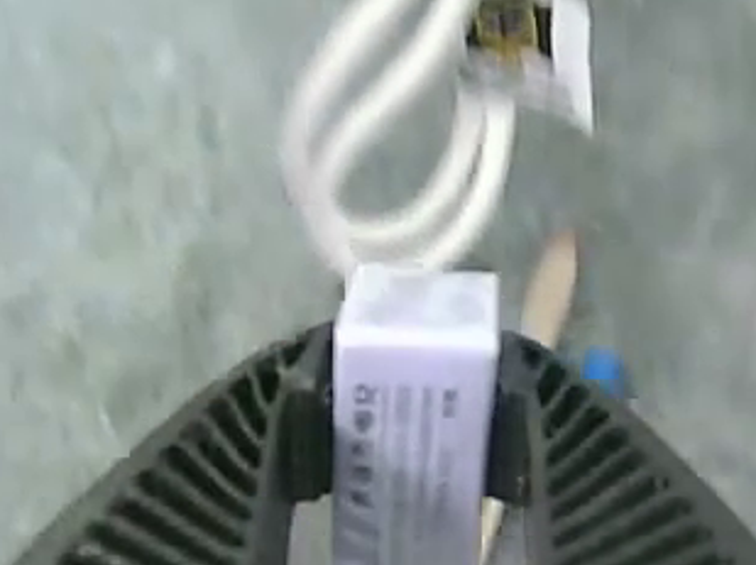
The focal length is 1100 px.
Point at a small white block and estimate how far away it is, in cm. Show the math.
Position in the image: (409, 553)
Edges: (333, 516), (477, 524)
Size in the image = √((477 − 333)² + (524 − 516)²) = 144 px
Physical size ≈ 1.6 cm
Depth = focal length × physical size ÷ size in the image = 1100 × 1.6 ÷ 144 = 12.2 cm
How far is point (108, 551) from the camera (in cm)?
9.2
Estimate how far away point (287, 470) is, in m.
0.115
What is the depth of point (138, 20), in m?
0.359
